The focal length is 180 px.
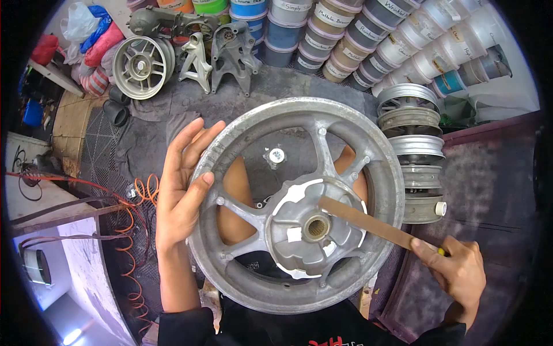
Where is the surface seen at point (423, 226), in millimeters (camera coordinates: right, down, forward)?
(808, 308, 690)

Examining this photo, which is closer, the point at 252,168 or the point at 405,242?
the point at 405,242

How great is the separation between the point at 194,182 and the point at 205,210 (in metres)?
0.057

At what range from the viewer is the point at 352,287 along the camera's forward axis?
0.836 ft

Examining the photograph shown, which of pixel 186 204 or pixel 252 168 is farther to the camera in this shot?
pixel 252 168

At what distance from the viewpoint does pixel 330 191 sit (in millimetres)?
230

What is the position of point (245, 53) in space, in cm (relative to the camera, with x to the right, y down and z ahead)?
(-12.7, -46.8, 59.1)

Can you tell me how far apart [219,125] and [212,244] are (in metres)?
0.171

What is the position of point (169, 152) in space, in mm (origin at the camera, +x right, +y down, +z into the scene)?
(-117, -19, 166)

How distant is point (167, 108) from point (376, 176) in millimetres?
919

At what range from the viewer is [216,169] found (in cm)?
23.1

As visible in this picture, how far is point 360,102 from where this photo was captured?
2.821 ft

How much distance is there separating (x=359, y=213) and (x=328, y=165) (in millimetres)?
79

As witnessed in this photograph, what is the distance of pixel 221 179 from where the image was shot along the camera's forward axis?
9.78 inches

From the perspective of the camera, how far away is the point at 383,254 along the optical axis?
0.259 meters

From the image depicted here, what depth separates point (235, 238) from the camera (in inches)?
12.22

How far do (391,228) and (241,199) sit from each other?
275mm

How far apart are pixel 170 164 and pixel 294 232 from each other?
16.8cm

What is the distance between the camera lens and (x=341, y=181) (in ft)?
0.755

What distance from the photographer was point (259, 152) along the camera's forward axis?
786 millimetres
